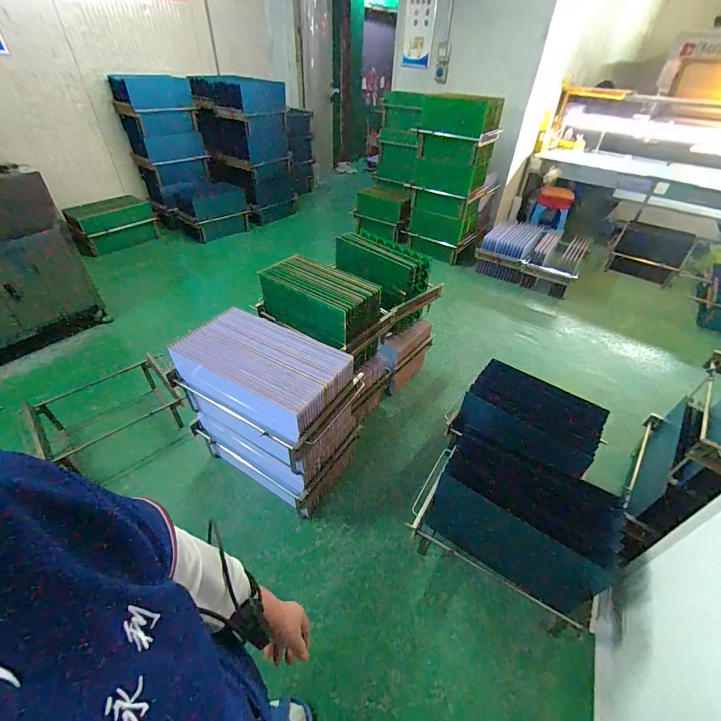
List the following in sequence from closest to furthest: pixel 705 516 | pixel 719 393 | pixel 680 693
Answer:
pixel 680 693 → pixel 705 516 → pixel 719 393

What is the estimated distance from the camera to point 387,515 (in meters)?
1.57

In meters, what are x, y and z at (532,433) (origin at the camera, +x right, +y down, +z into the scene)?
(0.760, 0.323, 1.597)

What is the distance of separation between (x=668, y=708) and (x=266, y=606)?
108.9 centimetres

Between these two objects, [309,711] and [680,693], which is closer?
[680,693]

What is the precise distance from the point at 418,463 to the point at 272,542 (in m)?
0.75

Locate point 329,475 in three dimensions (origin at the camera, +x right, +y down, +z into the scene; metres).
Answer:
(-0.131, 0.494, 1.550)

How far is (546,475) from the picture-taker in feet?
4.86

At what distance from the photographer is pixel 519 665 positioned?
1.22 meters

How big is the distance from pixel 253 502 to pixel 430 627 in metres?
0.87

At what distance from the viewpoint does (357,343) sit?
1634 millimetres

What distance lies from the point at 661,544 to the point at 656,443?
0.78m

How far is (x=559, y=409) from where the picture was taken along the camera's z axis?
5.201ft

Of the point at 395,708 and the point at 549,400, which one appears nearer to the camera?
the point at 395,708

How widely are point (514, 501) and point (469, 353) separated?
4.076ft

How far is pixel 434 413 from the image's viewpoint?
6.656 ft

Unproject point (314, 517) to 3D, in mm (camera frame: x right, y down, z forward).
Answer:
(-202, 681, 1574)

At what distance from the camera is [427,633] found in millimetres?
1305

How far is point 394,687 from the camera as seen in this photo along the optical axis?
3.912 ft

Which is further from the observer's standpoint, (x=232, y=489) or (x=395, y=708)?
(x=232, y=489)

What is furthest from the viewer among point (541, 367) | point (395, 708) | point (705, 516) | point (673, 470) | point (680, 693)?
point (541, 367)

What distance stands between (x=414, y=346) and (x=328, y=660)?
1.42 m

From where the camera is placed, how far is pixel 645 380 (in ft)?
7.67
